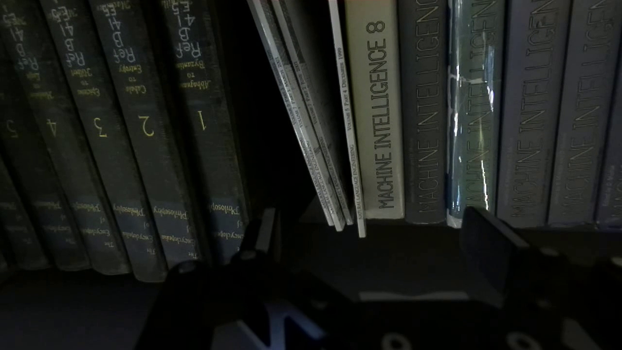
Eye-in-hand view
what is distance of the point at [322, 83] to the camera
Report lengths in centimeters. Approx. 31.5 centimeters
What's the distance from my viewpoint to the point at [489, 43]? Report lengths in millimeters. Approx. 261 millimeters
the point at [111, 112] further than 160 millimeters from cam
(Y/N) Y
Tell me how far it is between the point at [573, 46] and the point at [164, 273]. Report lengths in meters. Approx. 0.398 meters
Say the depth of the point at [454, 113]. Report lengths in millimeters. Approx. 286 millimeters
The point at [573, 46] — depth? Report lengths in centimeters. Approx. 25.6 centimeters
